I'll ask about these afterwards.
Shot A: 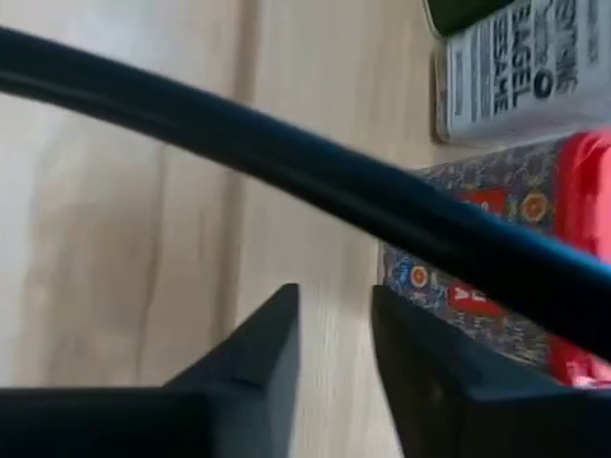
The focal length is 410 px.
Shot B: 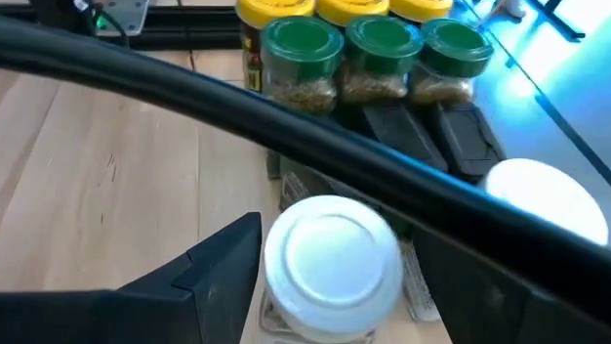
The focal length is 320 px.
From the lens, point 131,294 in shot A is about 17.4 centimeters away.
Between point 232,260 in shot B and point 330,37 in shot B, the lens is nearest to point 232,260 in shot B.
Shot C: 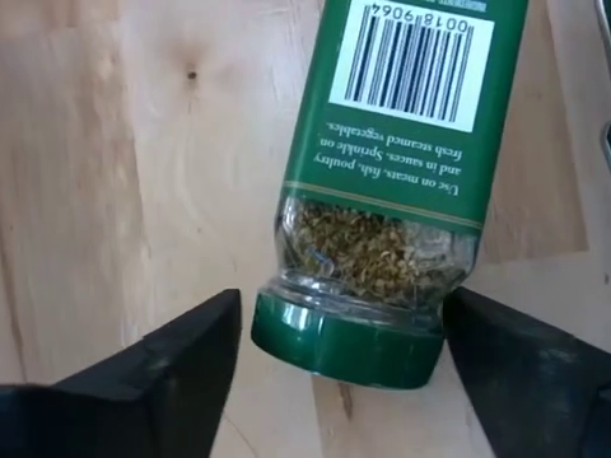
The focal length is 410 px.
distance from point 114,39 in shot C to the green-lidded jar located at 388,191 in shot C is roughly 10.4 centimeters
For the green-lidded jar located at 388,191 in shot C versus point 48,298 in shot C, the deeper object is point 48,298 in shot C.
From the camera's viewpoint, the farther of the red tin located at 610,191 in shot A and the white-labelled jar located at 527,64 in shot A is the white-labelled jar.
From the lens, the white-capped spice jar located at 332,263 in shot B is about 9.1 centimeters away.
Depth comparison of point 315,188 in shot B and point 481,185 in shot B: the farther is point 315,188 in shot B.
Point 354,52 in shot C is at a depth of 8.5 centimeters.
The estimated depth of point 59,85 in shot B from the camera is 34.6 centimeters.
